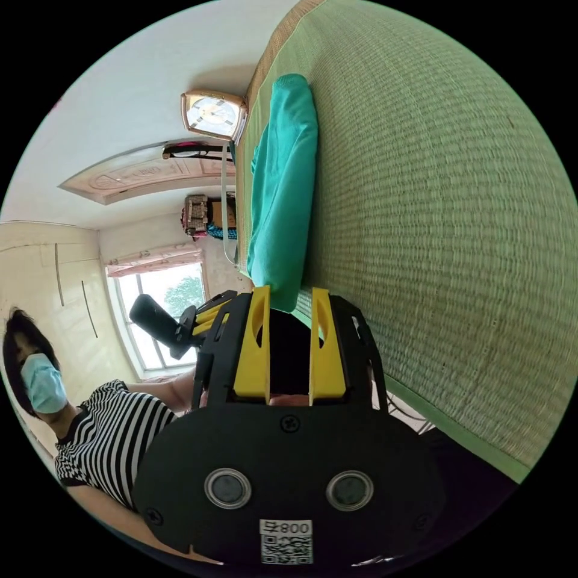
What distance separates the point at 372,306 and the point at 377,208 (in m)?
0.07

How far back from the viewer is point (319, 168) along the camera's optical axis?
158mm

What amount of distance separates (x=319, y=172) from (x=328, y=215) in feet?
0.19

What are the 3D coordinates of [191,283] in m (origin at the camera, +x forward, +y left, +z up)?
(2.828, 1.868, 0.201)

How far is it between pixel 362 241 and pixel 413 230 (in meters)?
0.04

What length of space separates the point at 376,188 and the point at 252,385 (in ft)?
0.47

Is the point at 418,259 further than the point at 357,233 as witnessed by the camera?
No

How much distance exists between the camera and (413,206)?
0.257 feet

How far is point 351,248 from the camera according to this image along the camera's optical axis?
139 millimetres

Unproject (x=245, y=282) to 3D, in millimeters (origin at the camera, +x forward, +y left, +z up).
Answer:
(3082, 847, 213)

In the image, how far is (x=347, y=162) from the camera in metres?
0.12

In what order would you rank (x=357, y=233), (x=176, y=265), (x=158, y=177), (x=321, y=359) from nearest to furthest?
(x=321, y=359)
(x=357, y=233)
(x=158, y=177)
(x=176, y=265)

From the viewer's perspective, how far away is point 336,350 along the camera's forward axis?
7.6 centimetres

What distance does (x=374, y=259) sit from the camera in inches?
4.56

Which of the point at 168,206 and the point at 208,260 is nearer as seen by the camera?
the point at 168,206

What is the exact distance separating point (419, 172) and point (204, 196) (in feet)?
7.92

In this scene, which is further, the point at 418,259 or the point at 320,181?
the point at 320,181

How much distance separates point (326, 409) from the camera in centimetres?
4.8

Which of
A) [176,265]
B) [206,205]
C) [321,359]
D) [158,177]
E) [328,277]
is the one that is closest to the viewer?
[321,359]

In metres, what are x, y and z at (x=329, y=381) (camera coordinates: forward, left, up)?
(0.064, -0.016, -0.036)

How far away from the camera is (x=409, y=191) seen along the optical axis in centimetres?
7.8

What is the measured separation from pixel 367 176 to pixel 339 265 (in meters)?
0.08

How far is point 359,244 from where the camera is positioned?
12.9 centimetres
